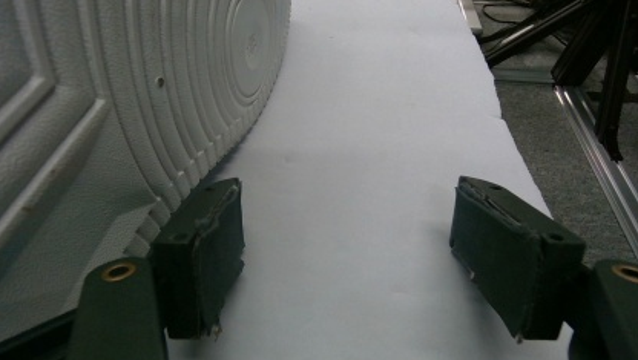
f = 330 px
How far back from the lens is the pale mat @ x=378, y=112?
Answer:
6.0 inches
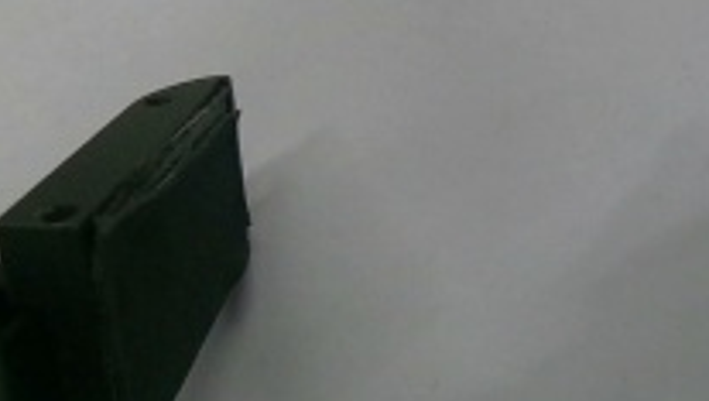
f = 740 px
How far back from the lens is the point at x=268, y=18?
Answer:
4.8 inches
